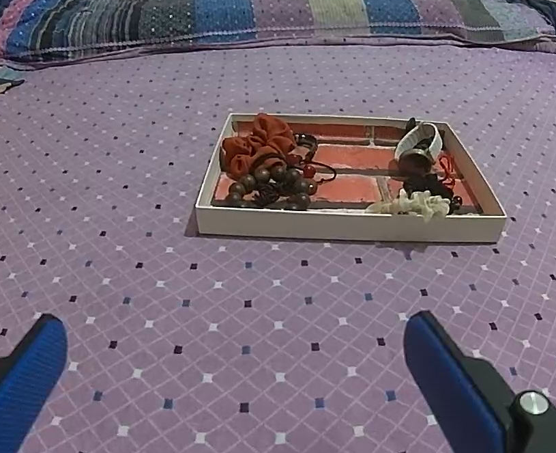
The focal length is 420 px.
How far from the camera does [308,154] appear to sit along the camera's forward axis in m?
0.549

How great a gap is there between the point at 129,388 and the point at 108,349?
4.3cm

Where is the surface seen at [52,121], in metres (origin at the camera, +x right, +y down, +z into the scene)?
(-0.416, -0.192, 0.683)

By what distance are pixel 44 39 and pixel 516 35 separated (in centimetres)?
149.9

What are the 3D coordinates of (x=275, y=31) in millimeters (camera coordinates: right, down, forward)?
(1, -526, 1053)

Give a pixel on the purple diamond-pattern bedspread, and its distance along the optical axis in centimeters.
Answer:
(163, 323), 33.5 centimeters

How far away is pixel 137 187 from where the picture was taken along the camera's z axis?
0.507 m

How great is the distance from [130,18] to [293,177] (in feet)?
2.908

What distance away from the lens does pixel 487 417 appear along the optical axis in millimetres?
71

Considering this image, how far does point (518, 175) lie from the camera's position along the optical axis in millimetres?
532

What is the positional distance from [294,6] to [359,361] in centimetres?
103.3

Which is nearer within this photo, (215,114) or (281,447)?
(281,447)

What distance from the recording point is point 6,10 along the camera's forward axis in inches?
41.18

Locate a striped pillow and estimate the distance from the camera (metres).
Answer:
(244, 13), 1.045 metres

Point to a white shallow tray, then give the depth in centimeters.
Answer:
(340,227), 41.8 centimeters

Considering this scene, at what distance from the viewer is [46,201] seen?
480mm

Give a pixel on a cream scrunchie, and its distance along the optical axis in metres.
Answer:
(413, 205), 0.402 metres

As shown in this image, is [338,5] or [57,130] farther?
[338,5]

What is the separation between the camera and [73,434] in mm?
242

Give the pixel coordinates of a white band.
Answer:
(419, 143)

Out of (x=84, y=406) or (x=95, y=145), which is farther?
(x=95, y=145)

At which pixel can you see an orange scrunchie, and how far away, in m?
(258,145), 0.527 m

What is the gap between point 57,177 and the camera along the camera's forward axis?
53.1 centimetres
